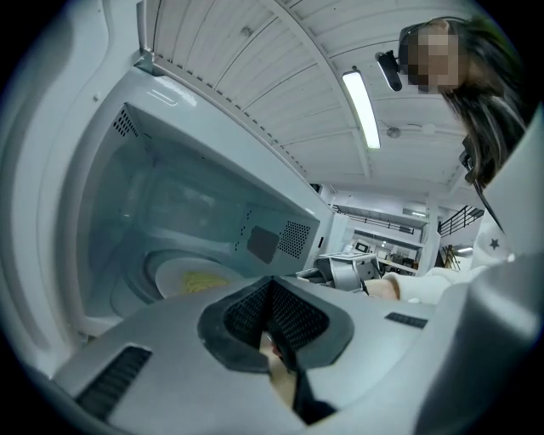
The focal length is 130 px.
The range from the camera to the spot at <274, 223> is 0.312 m.
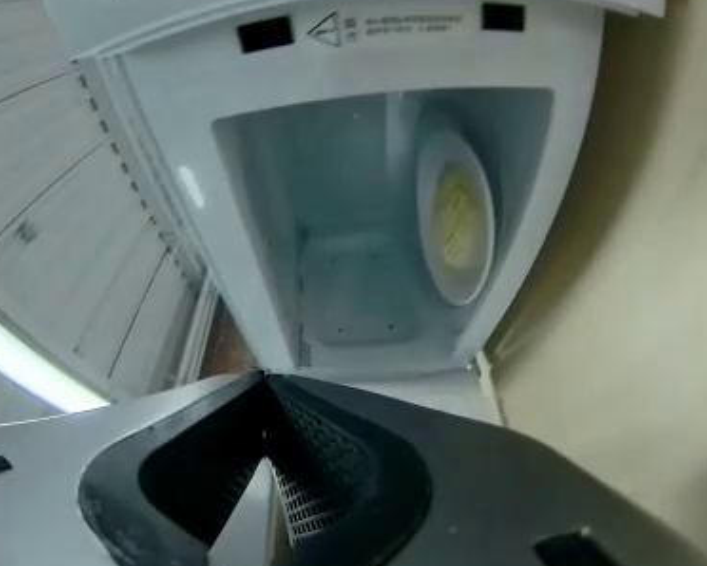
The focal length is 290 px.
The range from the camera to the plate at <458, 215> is 0.240 m.
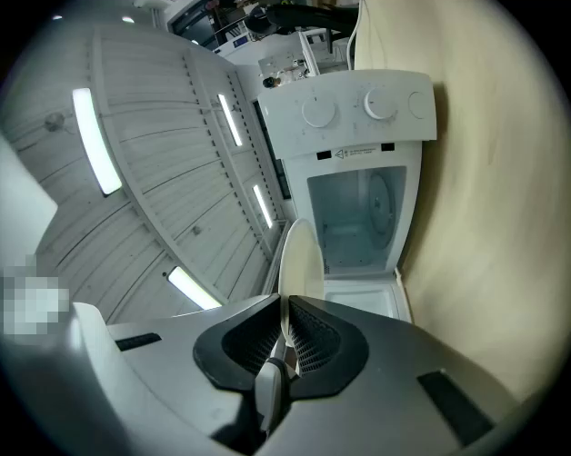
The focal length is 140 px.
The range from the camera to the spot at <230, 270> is 2.579 m.
